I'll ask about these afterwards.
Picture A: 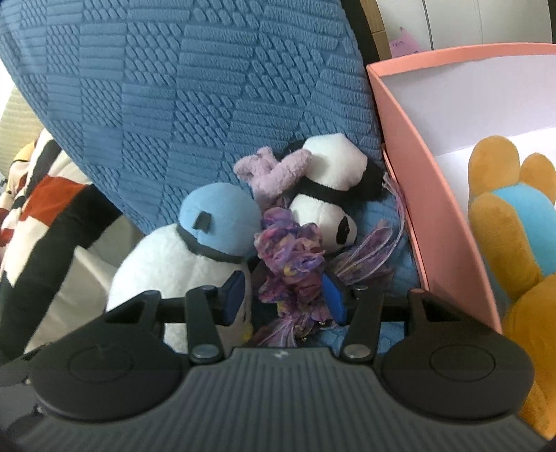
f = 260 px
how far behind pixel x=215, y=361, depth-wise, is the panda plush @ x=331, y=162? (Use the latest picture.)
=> About 133 mm
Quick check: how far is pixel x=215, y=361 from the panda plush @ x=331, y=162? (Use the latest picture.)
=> About 163 mm
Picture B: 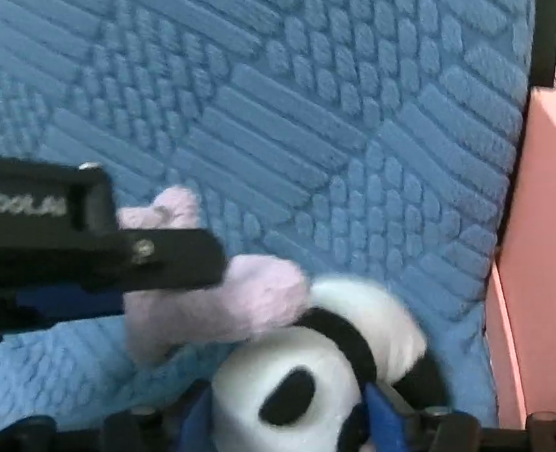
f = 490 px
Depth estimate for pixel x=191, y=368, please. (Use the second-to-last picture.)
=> About 52 mm
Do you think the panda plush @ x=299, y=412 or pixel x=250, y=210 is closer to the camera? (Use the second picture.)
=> The panda plush @ x=299, y=412
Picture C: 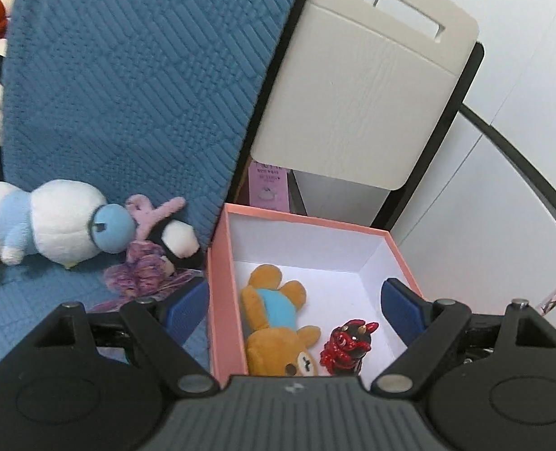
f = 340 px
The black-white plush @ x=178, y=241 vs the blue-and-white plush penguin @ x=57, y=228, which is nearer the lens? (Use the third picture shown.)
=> The blue-and-white plush penguin
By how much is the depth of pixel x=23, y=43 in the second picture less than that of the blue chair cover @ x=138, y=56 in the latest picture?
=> 173 mm
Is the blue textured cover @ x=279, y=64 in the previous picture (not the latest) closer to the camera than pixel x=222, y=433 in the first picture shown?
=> No
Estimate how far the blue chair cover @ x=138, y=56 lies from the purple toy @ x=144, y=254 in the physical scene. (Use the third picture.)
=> About 260 mm
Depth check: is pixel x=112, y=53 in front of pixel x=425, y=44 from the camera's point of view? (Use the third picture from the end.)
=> Yes
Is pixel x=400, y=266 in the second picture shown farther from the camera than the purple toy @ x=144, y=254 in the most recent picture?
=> No
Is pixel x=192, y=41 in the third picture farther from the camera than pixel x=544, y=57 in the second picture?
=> Yes
